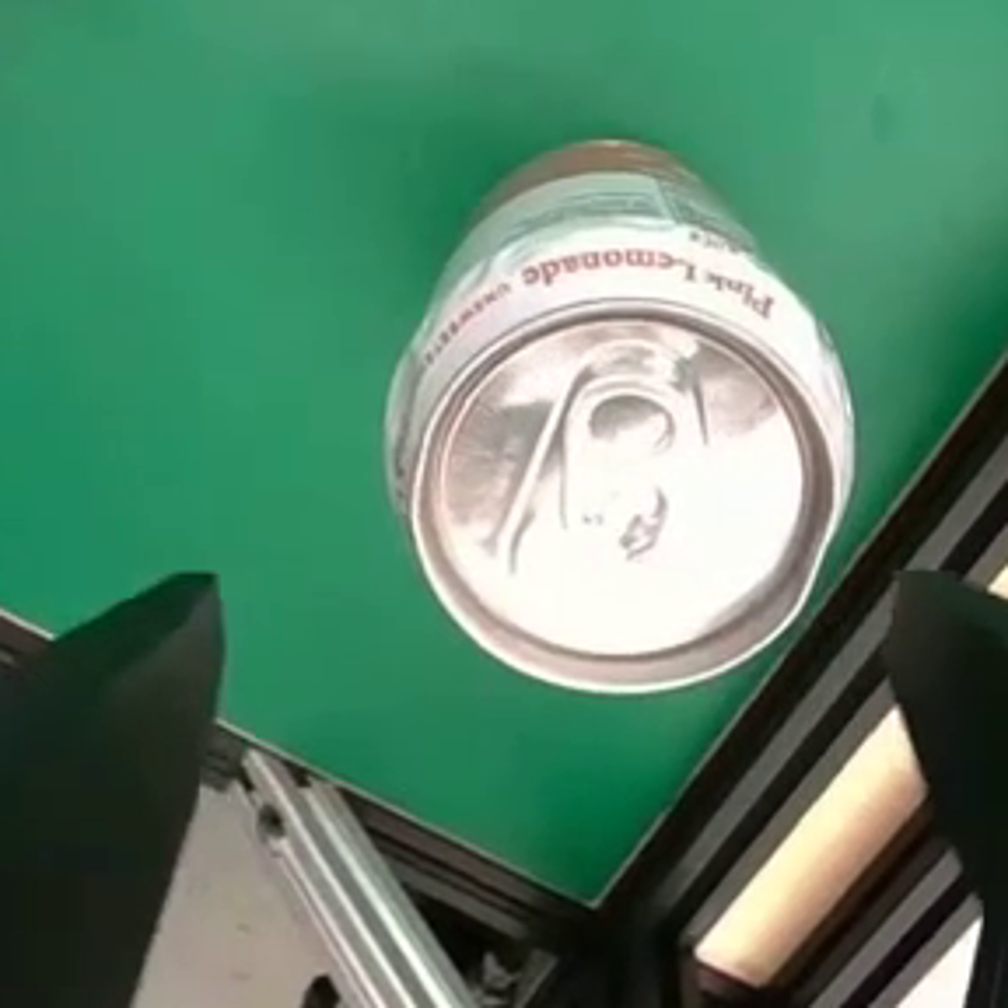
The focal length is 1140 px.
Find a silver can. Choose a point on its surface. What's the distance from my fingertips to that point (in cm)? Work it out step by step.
Where the fingertips would meet: pixel (583, 626), depth ≈ 10.9 cm
Silver can: pixel (614, 404), depth ≈ 14.0 cm
Forward = object depth - fingertip depth = 14.0 - 10.9 = 3.1 cm
Right of the fingertips ≈ 0.7 cm
Down from the fingertips ≈ -2.2 cm
Straight-line distance = √(forward² + right² + down²) = √(3.1² + 0.7² + (-2.2)²) = 3.9 cm
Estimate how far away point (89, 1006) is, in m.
0.079
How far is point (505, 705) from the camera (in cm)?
30.2
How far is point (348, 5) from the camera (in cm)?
24.2
